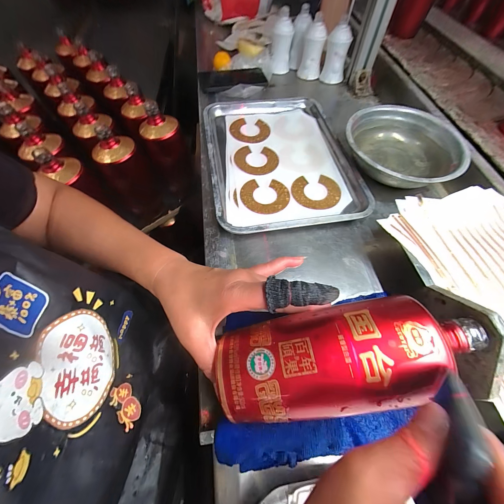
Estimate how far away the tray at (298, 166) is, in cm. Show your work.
Edge pixels: (213, 199), (375, 199)
Real span ≈ 30.4 cm
Span in pixels = 375 - 213 = 162 px
Focal length ≈ 230 px
Depth = focal length * real span / span in pixels = 230 * 30.4 / 162 = 43.2 cm
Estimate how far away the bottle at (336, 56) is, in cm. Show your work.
Edge pixels: (344, 19), (329, 84)
Real span ≈ 16.4 cm
Span in pixels = sqrt((344 - 329)^2 + (84 - 19)^2) = 67 px
Depth = focal length * real span / span in pixels = 230 * 16.4 / 67 = 56.3 cm
